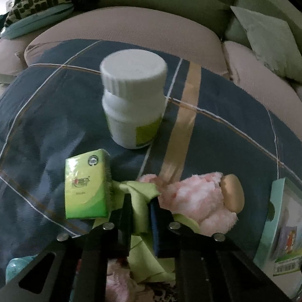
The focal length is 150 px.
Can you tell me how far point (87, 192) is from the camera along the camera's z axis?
0.378ft

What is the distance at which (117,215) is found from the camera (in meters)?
0.09

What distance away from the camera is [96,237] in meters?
0.06

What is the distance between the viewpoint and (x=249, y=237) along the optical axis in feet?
0.47

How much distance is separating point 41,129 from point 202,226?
21.6 centimetres

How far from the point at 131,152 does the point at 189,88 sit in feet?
0.48

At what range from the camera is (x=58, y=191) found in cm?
13.3

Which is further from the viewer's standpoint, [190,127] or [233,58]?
[233,58]

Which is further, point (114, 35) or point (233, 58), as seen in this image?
point (233, 58)

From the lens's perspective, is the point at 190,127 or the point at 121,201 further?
the point at 190,127

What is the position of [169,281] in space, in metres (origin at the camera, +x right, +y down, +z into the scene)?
(0.019, 0.110, 0.088)

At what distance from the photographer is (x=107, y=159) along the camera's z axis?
5.42 inches

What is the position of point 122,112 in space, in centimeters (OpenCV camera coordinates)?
(-2.3, -3.1, 11.4)

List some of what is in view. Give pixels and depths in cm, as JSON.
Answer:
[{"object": "blue checked cloth", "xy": [31, 139], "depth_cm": 14.6}, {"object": "pink plush toy", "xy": [197, 199], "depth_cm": 12.4}, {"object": "white bottle", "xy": [133, 98], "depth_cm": 10.1}, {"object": "green tissue pack", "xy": [85, 187], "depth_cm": 11.7}]

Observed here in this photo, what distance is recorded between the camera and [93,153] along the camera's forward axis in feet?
0.42

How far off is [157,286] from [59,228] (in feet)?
0.38

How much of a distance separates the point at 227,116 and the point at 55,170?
25.4cm

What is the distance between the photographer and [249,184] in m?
0.17
